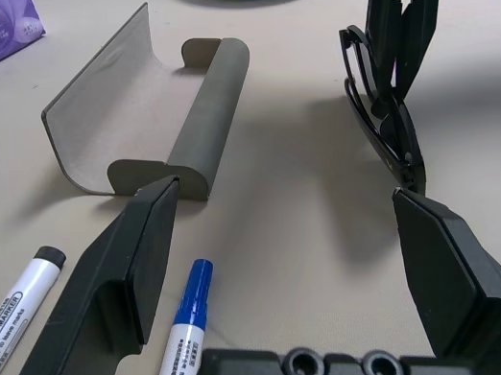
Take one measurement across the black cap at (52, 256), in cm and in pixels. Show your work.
Real span: about 1.3 cm
Edges: (38, 249), (63, 261)
Span in pixels = sqrt((63 - 38)^2 + (261 - 249)^2) = 28 px
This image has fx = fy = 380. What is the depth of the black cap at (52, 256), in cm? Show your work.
Depth = focal length * real span / span in pixels = 380 * 1.3 / 28 = 17.6 cm
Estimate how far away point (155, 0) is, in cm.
46.4
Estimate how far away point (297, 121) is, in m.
0.27
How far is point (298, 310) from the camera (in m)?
0.17
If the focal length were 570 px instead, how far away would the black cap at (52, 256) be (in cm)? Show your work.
Depth = focal length * real span / span in pixels = 570 * 1.3 / 28 = 26.5 cm
